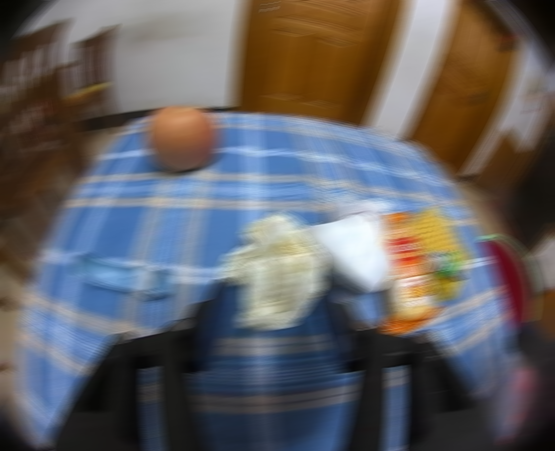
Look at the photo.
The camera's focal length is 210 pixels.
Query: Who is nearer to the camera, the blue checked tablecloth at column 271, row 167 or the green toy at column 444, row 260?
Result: green toy
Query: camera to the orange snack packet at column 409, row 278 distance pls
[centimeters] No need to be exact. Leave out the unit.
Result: 13
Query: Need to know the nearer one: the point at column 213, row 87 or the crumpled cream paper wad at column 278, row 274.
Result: crumpled cream paper wad at column 278, row 274
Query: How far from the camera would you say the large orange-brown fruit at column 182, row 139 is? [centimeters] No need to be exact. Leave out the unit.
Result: 16
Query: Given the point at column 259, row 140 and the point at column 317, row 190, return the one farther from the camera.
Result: point at column 259, row 140
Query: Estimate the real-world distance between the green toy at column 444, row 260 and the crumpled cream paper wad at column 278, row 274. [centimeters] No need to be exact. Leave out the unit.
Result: 15
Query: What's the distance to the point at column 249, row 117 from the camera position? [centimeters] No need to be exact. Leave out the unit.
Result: 29
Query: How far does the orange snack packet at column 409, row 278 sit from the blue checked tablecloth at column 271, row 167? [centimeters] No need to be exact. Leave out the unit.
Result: 17
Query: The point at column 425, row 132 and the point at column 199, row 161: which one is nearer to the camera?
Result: point at column 199, row 161
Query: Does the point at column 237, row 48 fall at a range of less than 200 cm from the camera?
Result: Yes
